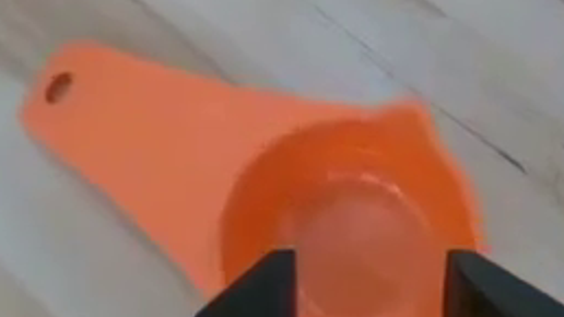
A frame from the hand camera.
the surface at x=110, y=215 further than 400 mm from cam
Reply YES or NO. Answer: NO
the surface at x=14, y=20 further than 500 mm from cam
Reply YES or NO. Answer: NO
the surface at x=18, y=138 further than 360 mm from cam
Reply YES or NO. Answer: NO
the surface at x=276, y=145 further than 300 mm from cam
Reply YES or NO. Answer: NO
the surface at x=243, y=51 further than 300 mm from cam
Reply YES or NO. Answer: NO
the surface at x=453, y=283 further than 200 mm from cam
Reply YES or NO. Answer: NO
